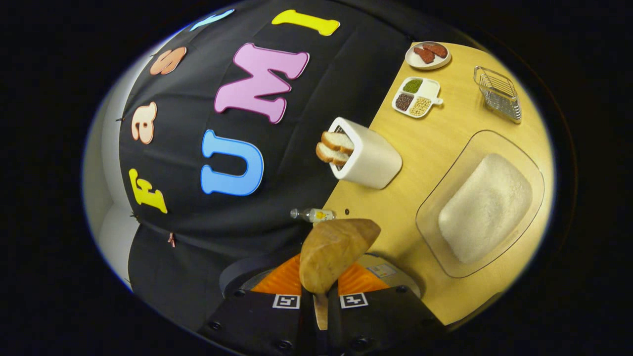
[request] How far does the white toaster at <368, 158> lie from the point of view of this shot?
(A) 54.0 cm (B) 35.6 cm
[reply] (B) 35.6 cm
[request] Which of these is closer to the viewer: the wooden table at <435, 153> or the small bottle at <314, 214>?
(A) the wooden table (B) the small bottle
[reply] (A) the wooden table
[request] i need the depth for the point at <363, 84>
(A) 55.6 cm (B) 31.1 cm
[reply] (A) 55.6 cm
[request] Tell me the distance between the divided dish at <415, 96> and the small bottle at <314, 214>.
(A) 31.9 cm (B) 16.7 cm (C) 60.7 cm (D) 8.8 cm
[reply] (C) 60.7 cm
